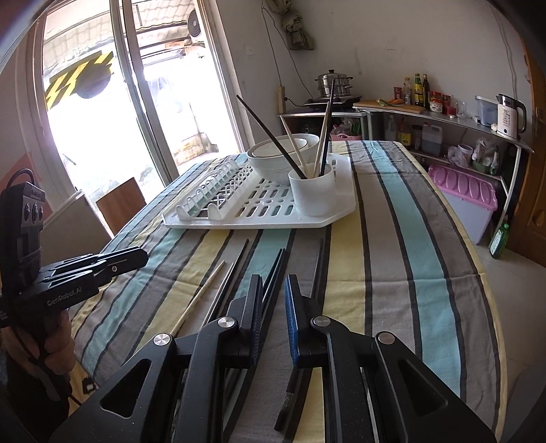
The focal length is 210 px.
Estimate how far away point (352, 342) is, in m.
0.064
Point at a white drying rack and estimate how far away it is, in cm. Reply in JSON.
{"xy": [232, 197], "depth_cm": 40.0}
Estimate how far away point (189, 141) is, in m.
2.404
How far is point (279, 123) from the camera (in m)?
1.552
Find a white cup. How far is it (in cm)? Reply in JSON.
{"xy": [313, 194], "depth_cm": 28.8}
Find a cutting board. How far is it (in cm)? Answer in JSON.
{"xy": [367, 103], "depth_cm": 106.5}
